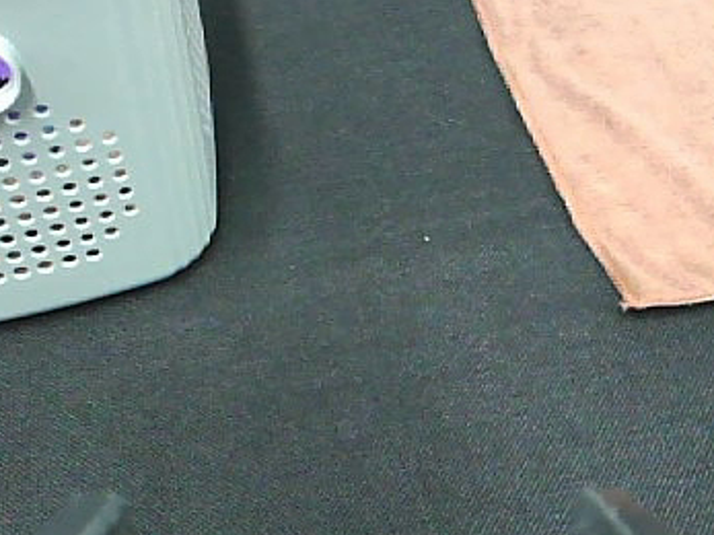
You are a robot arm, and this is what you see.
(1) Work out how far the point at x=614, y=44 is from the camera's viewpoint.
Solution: The depth is 57.5 cm.
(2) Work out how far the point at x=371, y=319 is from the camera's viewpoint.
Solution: The depth is 44.7 cm.
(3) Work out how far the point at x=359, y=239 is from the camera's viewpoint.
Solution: The depth is 48.0 cm.
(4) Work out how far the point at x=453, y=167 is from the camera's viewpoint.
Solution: The depth is 51.2 cm.
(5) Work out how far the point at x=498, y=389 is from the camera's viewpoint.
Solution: The depth is 42.1 cm.
